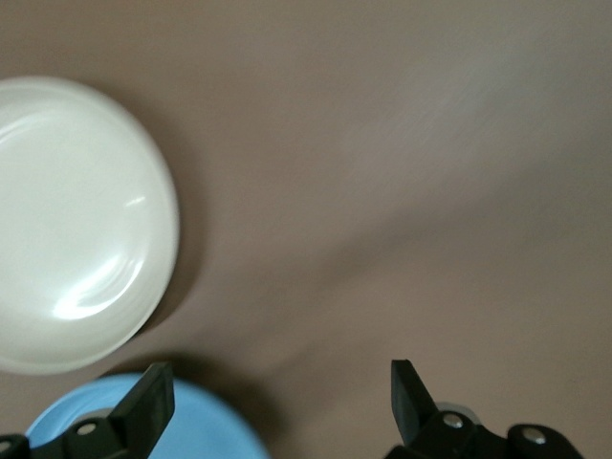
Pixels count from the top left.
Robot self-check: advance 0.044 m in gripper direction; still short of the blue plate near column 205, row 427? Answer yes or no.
Yes
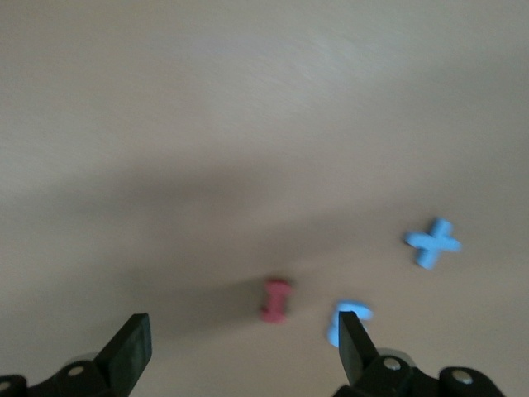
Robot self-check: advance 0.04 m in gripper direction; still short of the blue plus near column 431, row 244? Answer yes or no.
Yes
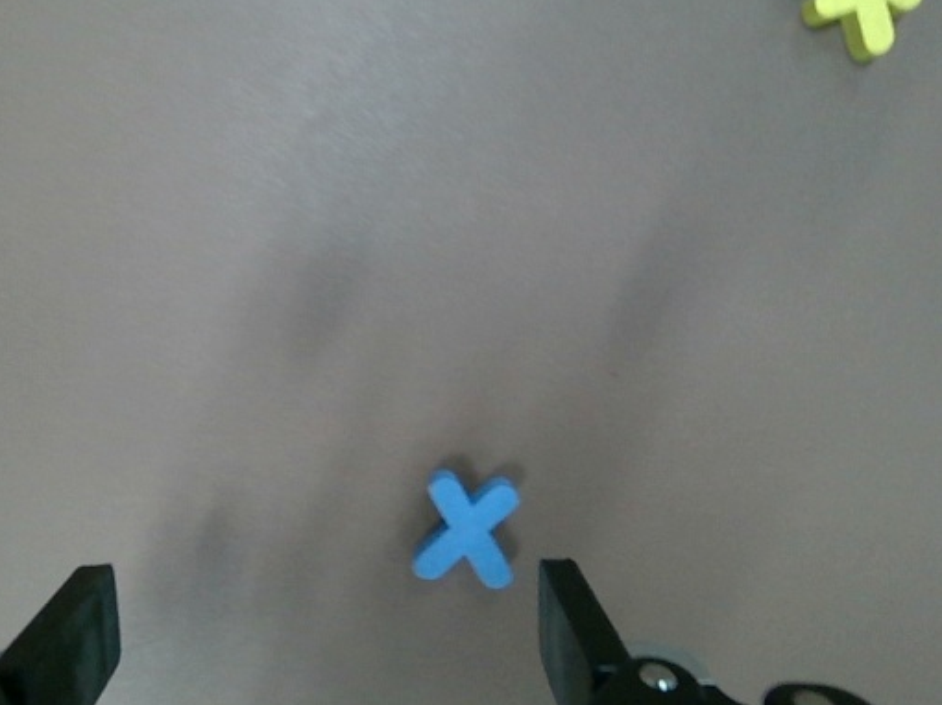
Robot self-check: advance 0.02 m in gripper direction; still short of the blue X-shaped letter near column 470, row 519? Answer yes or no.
Yes
